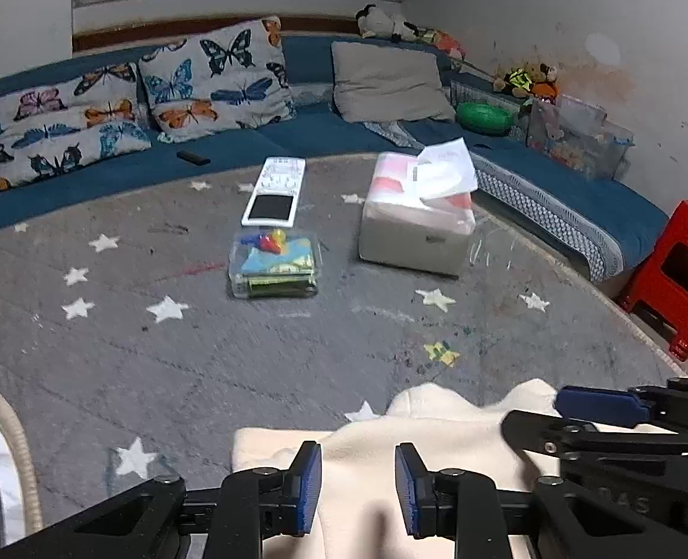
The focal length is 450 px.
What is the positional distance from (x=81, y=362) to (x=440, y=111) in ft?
7.000

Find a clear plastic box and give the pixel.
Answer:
[275,268]

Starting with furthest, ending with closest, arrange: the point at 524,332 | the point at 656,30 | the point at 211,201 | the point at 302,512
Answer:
1. the point at 656,30
2. the point at 211,201
3. the point at 524,332
4. the point at 302,512

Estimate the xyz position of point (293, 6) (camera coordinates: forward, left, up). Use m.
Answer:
(2.299, 0.302, 1.628)

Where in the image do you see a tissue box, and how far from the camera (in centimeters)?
(418, 220), 34.3 centimeters

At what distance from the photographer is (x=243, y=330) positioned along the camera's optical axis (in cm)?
29.0

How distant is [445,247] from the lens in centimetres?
35.2

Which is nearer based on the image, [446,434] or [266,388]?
[446,434]

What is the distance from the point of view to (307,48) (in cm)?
191.3

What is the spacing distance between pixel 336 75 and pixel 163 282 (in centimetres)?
194.0

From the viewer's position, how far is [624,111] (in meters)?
1.660

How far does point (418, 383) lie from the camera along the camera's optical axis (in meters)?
0.265

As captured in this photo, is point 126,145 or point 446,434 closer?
point 446,434

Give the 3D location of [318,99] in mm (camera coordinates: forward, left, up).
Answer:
(2030, 124, 863)

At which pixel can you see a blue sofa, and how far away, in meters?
[126, 172], 1.300 meters

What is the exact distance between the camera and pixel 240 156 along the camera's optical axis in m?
1.473

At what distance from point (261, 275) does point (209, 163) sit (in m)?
1.206

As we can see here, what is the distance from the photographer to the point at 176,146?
1.512 meters

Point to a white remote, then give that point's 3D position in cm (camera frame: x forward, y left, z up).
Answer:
(275, 197), at (42.4, 6.5, 7.9)

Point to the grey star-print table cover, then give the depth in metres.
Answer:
[210, 342], 0.277 metres

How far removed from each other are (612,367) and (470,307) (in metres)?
0.123

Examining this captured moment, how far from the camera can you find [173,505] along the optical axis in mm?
78
